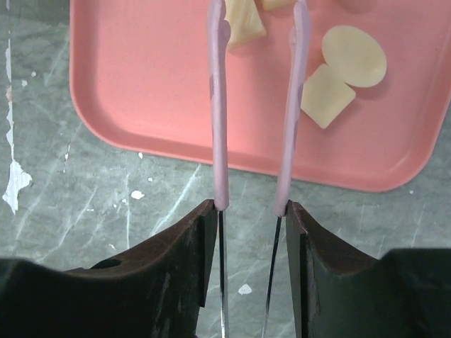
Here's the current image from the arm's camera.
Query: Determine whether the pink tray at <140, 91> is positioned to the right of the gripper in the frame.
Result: no
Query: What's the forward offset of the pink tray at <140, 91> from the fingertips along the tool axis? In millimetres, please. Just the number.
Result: 76
